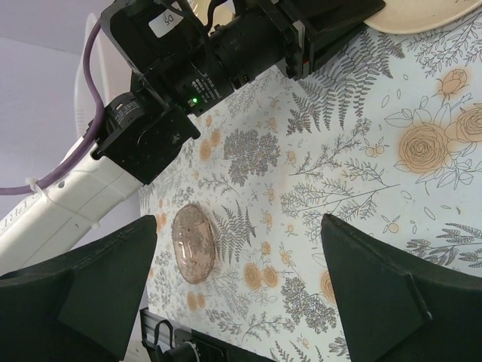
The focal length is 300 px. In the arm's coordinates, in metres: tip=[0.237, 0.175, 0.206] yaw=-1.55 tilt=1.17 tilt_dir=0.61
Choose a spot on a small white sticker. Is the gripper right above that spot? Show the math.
Small white sticker: pixel (164, 23)
Where the gripper would land: (411, 206)
Gap right in the picture ≈ -0.105 m
Gap up in the picture ≈ 0.148 m
Picture right, in the arm's axes = (cos(yaw), sin(yaw)) = (cos(-1.55), sin(-1.55)) = (0.021, -1.000)
Picture up, in the arm's axes = (-sin(yaw), cos(yaw)) = (1.000, 0.021)
Move = gap right * picture right + gap up * picture up = -0.105 * (0.021, -1.000) + 0.148 * (1.000, 0.021) = (0.146, 0.108) m
Goal = tip + move = (0.237, 0.175) + (0.146, 0.108) = (0.383, 0.283) m
Length of the move = sqrt(0.146^2 + 0.108^2) = 0.182 m
Lined up (within 0.02 m)? 0.182 >= 0.02, so no
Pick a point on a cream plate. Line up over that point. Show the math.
Cream plate: pixel (404, 16)
Where the gripper would land: (411, 206)
Gap right in the picture ≈ -0.002 m
Gap up in the picture ≈ 0.170 m
Picture right, in the arm's axes = (cos(yaw), sin(yaw)) = (cos(-1.55), sin(-1.55)) = (0.021, -1.000)
Picture up, in the arm's axes = (-sin(yaw), cos(yaw)) = (1.000, 0.021)
Move = gap right * picture right + gap up * picture up = -0.002 * (0.021, -1.000) + 0.170 * (1.000, 0.021) = (0.170, 0.006) m
Goal = tip + move = (0.237, 0.175) + (0.170, 0.006) = (0.407, 0.181) m
Length of the move = sqrt(0.170^2 + 0.006^2) = 0.170 m
Lined up already (within 0.02 m)? 0.170 >= 0.02, so no
